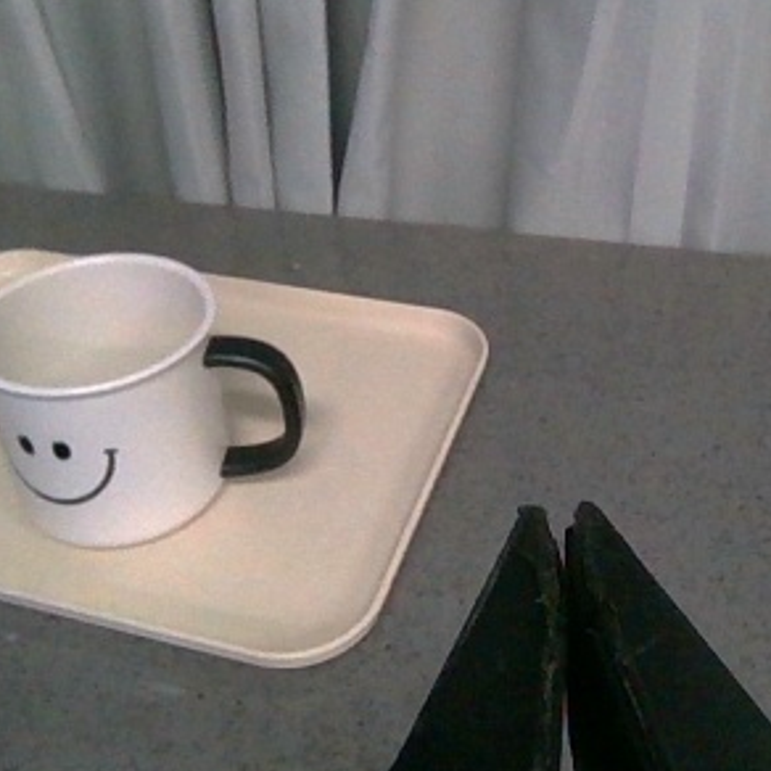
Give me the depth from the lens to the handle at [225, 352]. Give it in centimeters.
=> 40.6 cm.
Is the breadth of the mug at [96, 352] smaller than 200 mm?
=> Yes.
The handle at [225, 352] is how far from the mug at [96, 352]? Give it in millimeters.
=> 76 mm.
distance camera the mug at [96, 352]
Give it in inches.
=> 17.5 in.
